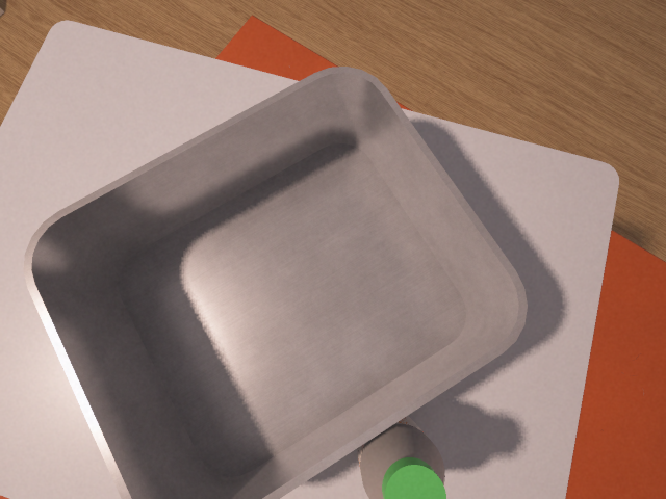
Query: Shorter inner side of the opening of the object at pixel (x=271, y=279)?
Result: ~20.2cm
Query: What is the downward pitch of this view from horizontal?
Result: ~78°
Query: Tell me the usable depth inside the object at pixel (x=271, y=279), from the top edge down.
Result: ~10.2cm
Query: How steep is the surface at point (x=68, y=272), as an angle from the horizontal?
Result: ~90°
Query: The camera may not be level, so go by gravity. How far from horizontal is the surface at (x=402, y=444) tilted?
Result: ~67°
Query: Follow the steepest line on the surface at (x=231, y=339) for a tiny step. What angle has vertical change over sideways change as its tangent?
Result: ~0°
